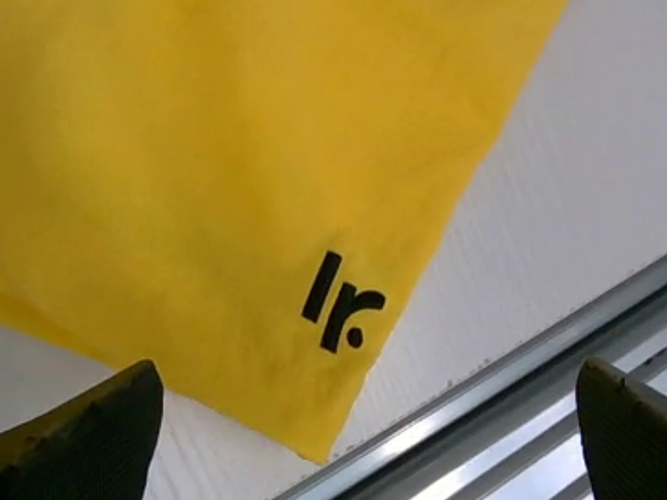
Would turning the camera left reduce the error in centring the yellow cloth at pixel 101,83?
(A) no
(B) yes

B

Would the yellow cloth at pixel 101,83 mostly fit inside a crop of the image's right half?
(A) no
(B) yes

A

